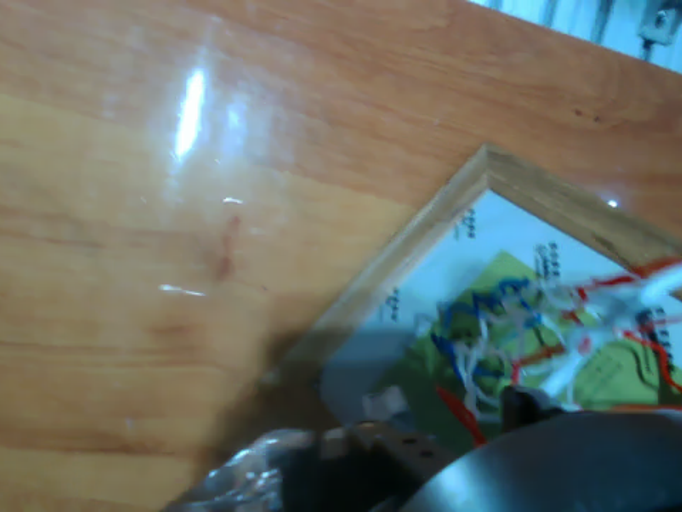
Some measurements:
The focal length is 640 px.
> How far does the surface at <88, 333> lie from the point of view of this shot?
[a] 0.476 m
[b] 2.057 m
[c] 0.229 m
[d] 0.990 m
a
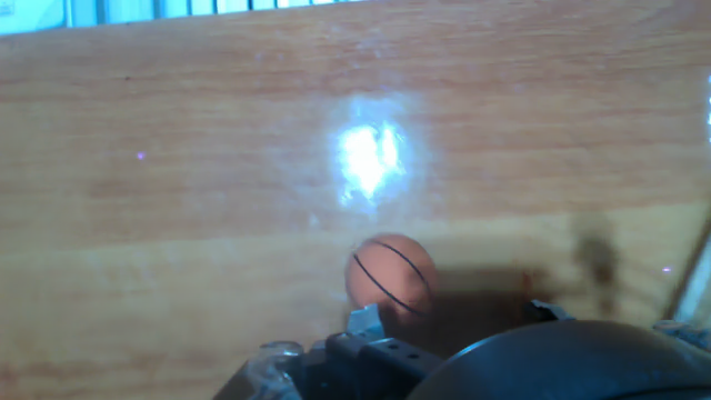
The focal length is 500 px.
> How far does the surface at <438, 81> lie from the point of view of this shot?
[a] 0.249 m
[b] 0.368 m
b
